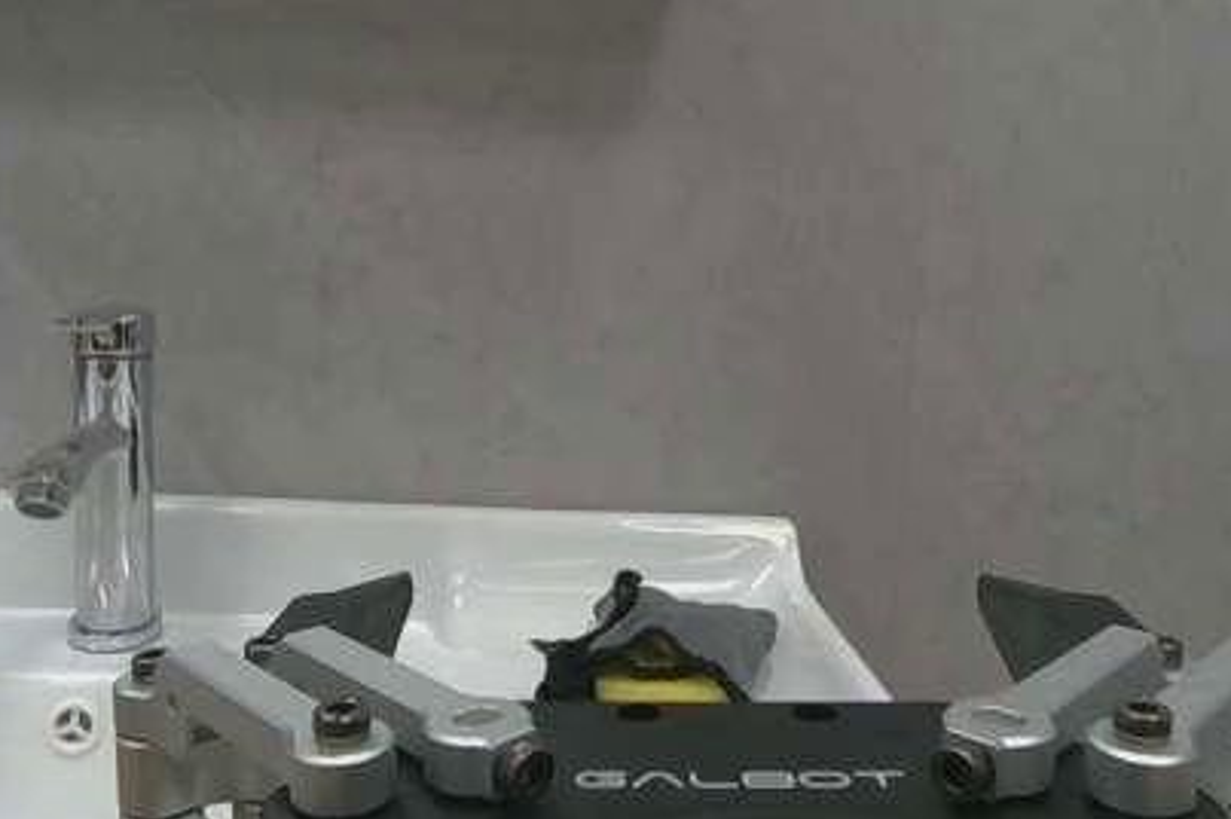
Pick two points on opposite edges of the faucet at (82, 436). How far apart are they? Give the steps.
Real size ≈ 18.9 cm
Opposite edges: (80, 313), (87, 649)
Size in pixels = √((87 - 80)² + (649 - 313)²) = 336 px
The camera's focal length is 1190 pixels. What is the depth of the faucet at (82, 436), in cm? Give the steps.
Distance from the camera = focal length × real size / size in pixels = 1190 × 18.9 / 336 = 66.9 cm
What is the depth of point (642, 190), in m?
0.75
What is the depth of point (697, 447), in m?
0.77
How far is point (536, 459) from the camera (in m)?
0.76
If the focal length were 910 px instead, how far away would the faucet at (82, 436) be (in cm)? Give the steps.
Distance from the camera = focal length × real size / size in pixels = 910 × 18.9 / 336 = 51.2 cm
